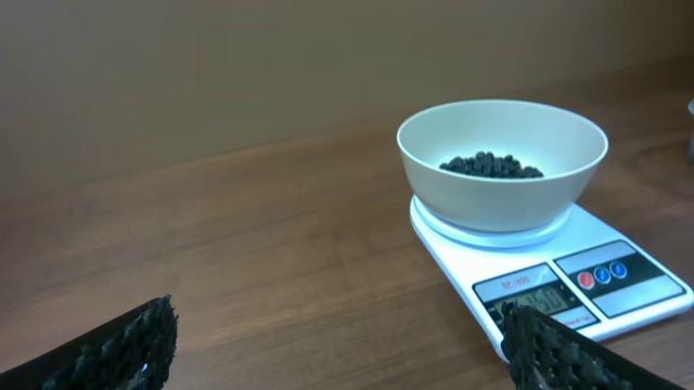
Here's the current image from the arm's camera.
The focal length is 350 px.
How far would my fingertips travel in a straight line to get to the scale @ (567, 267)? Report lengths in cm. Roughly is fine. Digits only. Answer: 25
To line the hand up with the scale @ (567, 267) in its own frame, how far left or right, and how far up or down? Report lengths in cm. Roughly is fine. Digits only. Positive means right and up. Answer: 17, -10
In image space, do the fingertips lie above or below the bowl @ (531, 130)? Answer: below
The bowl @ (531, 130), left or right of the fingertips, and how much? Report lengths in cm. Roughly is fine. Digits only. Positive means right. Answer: 18
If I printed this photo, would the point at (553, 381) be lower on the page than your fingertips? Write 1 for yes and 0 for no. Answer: 1
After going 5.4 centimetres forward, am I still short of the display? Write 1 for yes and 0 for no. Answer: 1
